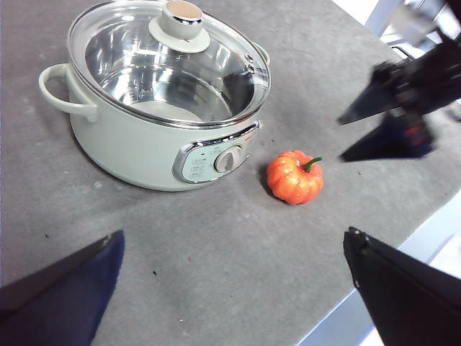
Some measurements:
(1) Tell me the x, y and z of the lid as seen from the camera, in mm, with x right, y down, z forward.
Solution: (-81, -138, 490)
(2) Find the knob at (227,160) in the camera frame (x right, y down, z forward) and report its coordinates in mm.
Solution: (-10, -16, 409)
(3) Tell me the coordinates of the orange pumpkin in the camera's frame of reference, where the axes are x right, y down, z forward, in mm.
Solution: (85, 9, 462)
